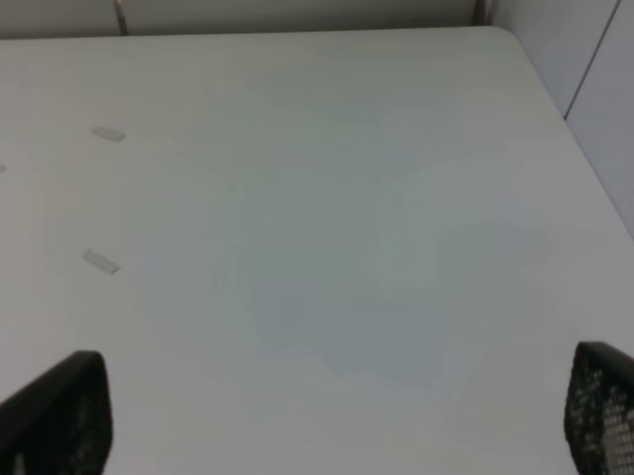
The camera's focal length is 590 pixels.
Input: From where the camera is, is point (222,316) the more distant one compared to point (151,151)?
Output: Nope
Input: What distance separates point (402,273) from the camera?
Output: 0.461 m
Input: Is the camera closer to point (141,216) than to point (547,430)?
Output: Nope
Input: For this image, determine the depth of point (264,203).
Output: 0.509 m
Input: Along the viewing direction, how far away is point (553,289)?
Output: 0.453 m
